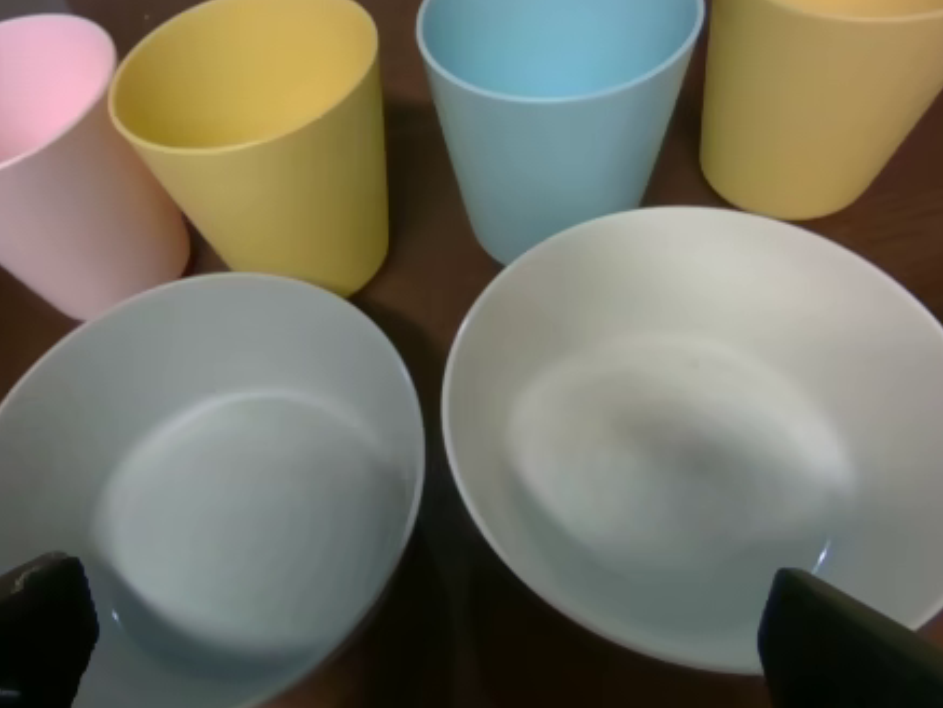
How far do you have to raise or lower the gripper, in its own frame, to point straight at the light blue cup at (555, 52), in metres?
Up 0.069m
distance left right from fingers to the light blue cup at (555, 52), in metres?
Right 0.046m
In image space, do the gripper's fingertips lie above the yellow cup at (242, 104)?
No
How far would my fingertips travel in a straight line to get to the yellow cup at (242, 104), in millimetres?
201mm
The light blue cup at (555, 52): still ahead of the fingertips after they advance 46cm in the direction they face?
No
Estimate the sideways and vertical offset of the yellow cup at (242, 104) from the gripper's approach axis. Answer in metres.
Left 0.061m, then up 0.053m
